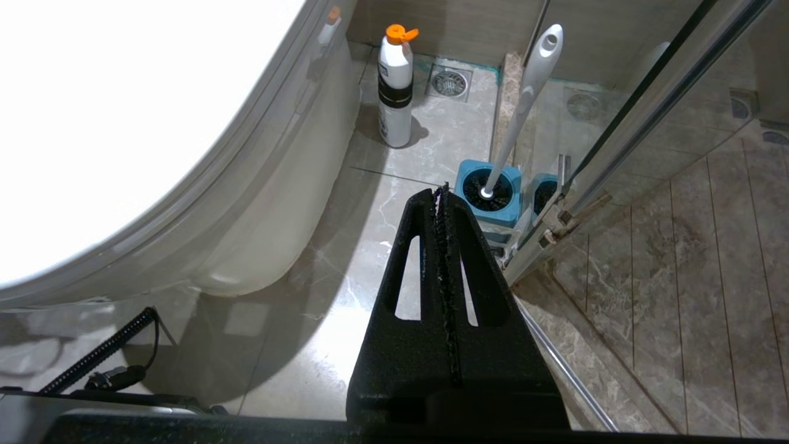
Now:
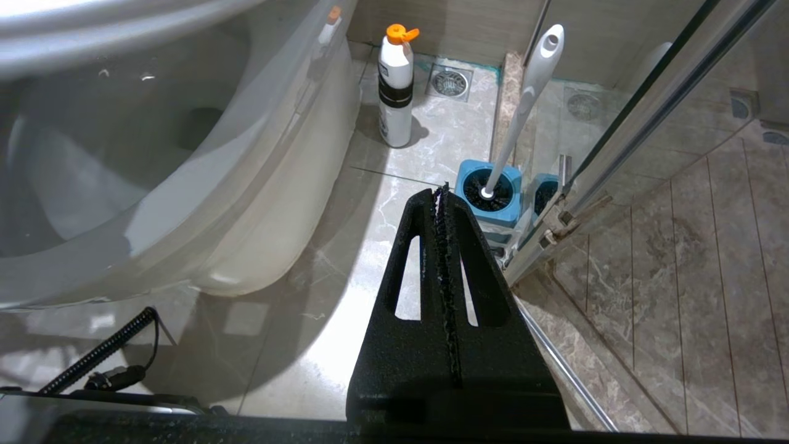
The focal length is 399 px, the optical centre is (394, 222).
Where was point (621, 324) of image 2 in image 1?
[620, 324]
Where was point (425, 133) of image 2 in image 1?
[425, 133]
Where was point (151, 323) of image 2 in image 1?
[151, 323]
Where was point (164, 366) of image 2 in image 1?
[164, 366]
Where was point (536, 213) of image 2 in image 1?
[536, 213]
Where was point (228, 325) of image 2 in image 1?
[229, 325]
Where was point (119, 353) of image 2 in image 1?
[120, 353]
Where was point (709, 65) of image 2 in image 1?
[707, 64]
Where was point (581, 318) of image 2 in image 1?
[581, 318]
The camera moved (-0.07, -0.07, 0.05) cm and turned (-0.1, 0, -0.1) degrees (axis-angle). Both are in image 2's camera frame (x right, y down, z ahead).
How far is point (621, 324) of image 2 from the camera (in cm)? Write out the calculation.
Match in image 1: (620, 324)
Lens distortion: small
With the camera's turn undone = (620, 324) rotated by (0.1, 0, 0.1) degrees = (620, 324)
Disparity in x = 620 - 621 = -1 px, too small to triangulate
Depth by eye ≈ 62.3 cm
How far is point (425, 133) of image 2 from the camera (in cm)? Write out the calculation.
Match in image 1: (425, 133)
Lens distortion: small
With the camera's turn undone = (425, 133) rotated by (0.1, 0, 0.1) degrees = (425, 132)
Disparity in y = 132 - 133 = -1 px, too small to triangulate
Depth by eye ≈ 81.0 cm
